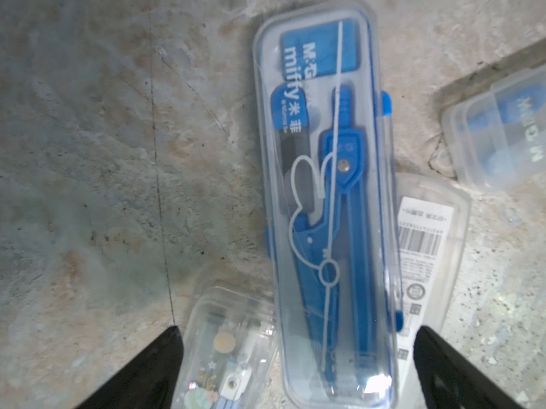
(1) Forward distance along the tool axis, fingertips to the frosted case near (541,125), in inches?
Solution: 1.8 in ahead.
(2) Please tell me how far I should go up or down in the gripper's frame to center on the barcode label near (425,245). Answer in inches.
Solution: It's 0.8 in up.
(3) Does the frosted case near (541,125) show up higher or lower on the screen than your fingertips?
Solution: The frosted case near (541,125) is higher in the image.
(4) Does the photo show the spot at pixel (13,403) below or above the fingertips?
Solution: In the photo, the spot at pixel (13,403) is below the fingertips.
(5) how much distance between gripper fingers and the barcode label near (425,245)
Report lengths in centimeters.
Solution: 6.6 cm from the fingertips.
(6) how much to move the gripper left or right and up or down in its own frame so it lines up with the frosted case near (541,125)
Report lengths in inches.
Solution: Go 4.2 in right and 2.6 in up.
